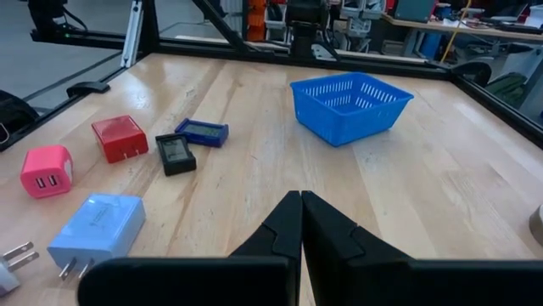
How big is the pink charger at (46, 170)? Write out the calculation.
Physical size ≈ 4.9 cm
Edge pixels: (43, 146), (50, 195)
Size in pixels = √((50 - 43)² + (195 - 146)²) = 49 px
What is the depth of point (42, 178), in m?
0.249
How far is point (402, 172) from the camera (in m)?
0.341
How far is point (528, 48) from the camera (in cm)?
234.5
